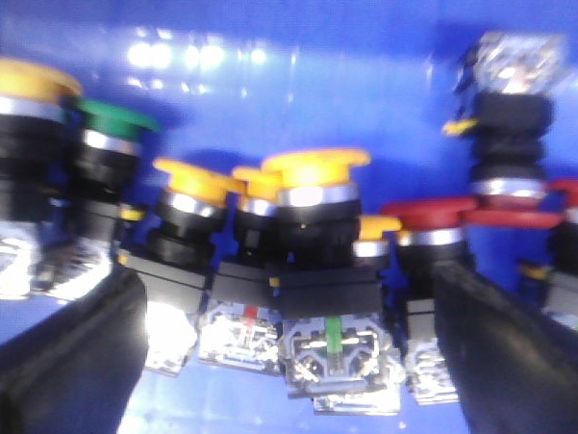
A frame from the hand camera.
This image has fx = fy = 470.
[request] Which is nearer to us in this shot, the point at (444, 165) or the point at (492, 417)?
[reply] The point at (492, 417)
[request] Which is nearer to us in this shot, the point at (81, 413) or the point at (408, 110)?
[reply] The point at (81, 413)
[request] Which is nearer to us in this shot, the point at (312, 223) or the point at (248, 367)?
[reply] The point at (312, 223)
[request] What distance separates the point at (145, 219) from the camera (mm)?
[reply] 201 mm
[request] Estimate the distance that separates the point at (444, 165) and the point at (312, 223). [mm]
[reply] 87 mm
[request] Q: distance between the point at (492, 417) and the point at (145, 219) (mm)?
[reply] 151 mm
